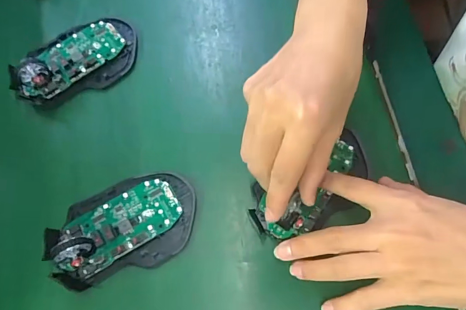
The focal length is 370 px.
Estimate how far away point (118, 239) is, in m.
0.267
